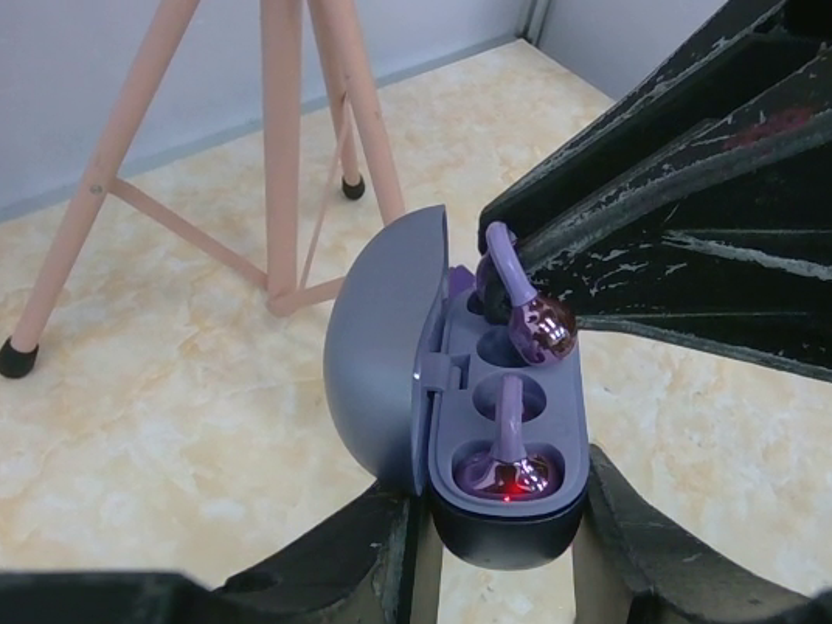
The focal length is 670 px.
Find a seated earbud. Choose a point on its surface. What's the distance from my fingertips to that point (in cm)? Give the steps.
Where the fingertips would meet: pixel (504, 459), depth ≈ 14.9 cm
Seated earbud: pixel (540, 325), depth ≈ 12.2 cm
Forward = object depth - fingertip depth = 12.2 - 14.9 = -2.7 cm
Right of the fingertips ≈ 0.7 cm
Down from the fingertips ≈ -2.8 cm
Straight-line distance = √(forward² + right² + down²) = √((-2.7)² + 0.7² + (-2.8)²) = 4.0 cm
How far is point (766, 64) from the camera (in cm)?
11.3
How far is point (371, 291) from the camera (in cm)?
10.9
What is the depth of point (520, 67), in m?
0.813
